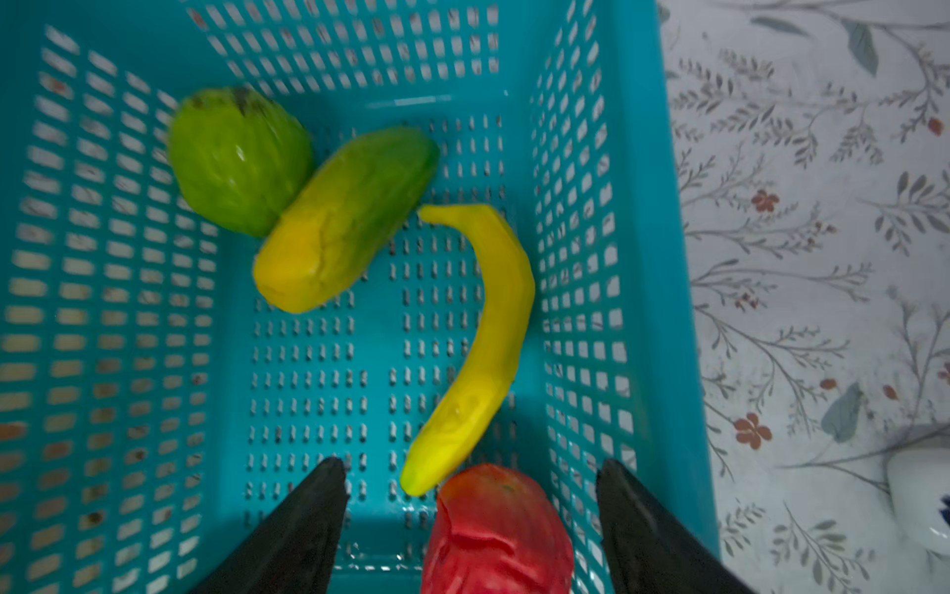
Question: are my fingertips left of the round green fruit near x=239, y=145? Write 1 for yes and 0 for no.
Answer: 0

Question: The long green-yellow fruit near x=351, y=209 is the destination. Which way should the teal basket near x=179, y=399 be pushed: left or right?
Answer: right

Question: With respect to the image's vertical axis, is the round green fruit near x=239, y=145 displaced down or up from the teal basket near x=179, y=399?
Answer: up

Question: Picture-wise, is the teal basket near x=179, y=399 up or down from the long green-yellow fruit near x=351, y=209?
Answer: down

